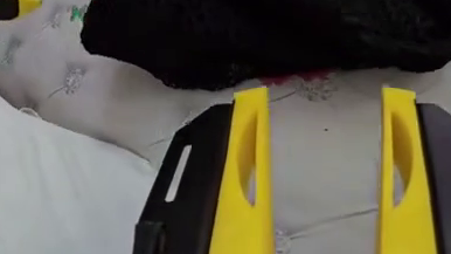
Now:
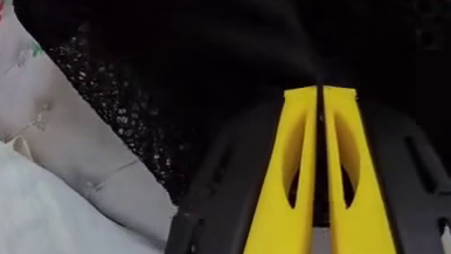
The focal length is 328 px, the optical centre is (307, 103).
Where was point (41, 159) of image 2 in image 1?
[65, 125]
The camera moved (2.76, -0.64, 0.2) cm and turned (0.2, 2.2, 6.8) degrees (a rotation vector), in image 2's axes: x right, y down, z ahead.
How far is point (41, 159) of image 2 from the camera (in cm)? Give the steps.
Same point in image 1: (65, 125)
Lens distortion: too large to triangulate
Depth by eye ≈ 34.8 cm
